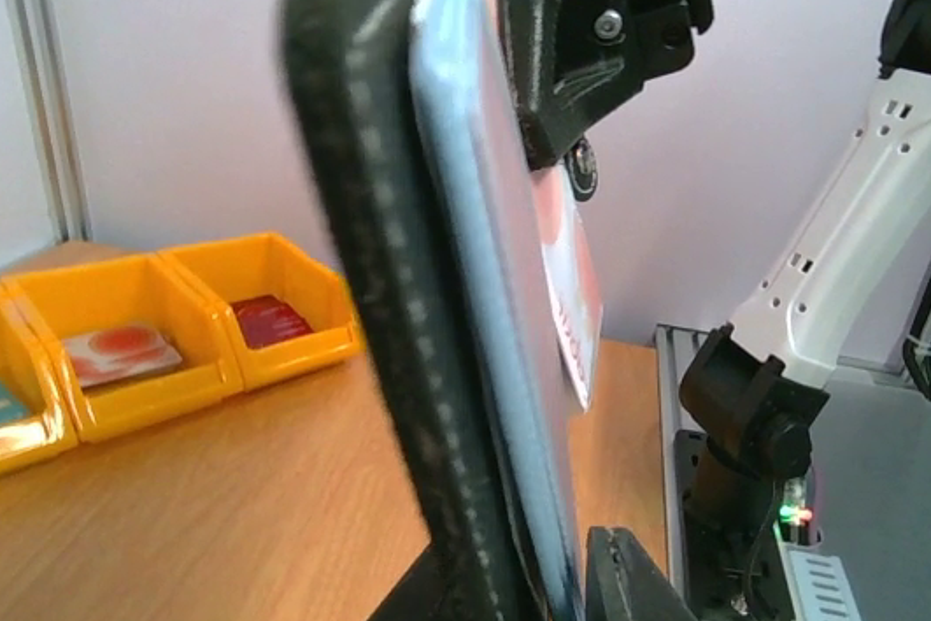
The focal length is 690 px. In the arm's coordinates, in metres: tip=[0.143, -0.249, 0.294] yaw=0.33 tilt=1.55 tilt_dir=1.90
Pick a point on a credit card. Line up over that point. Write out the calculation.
Credit card: at (572, 293)
Where the gripper would land: below the image
Gap right in the image: about 0.007 m
Gap up in the image: about 0.072 m
Image right, in the arm's axes = (cos(yaw), sin(yaw)) = (cos(0.33), sin(0.33)) = (0.946, 0.324)
Image up, in the arm's axes = (-sin(yaw), cos(yaw)) = (-0.324, 0.946)
Move = gap right * image right + gap up * image up = 0.007 * (0.946, 0.324) + 0.072 * (-0.324, 0.946) = (-0.017, 0.070) m
Goal = tip + move = (0.143, -0.249) + (-0.017, 0.070) = (0.126, -0.179) m
Distance to move = sqrt((-0.017)^2 + 0.070^2) = 0.072 m
Lined up before moving (within 0.02 m)? 0.072 >= 0.02, so no
